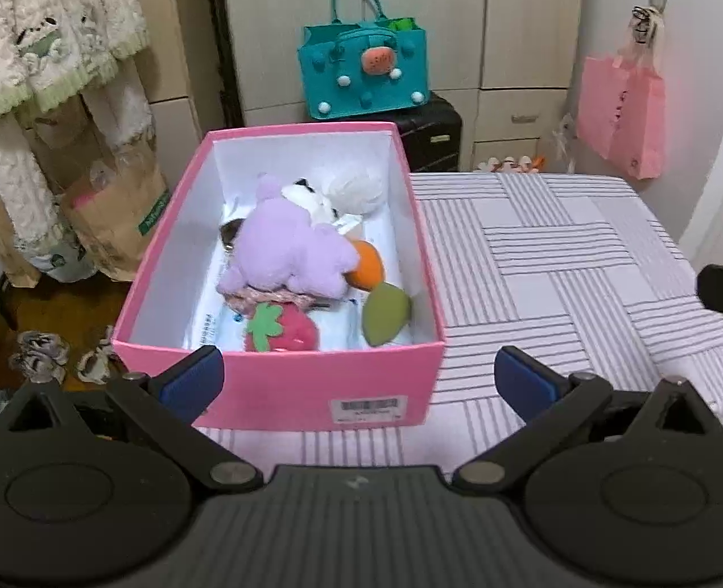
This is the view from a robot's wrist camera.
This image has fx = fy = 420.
From the camera's point of view, which is nearer: pixel (304, 130) or pixel (5, 159)? Use a full sentence. Answer: In the depth comparison of pixel (304, 130) and pixel (5, 159), the closer one is pixel (304, 130).
Please compare pixel (661, 238) and pixel (225, 458) and say which is nearer to the camera. Use a full sentence. Answer: Weighing pixel (661, 238) against pixel (225, 458) for camera distance, the nearer is pixel (225, 458).
depth of pixel (719, 258)
Answer in centimeters. Use a full sentence. Answer: The estimated depth of pixel (719, 258) from the camera is 87.8 centimeters.
Which is closer to the camera if you compare pixel (570, 89) and pixel (81, 80)? Use a full sentence. Answer: Of pixel (570, 89) and pixel (81, 80), the camera is closer to pixel (81, 80).
Between pixel (225, 458) and pixel (304, 130), how far is it, in centimeters? Use a full sentence. Answer: The direct distance between pixel (304, 130) and pixel (225, 458) works out to 41.6 centimeters.
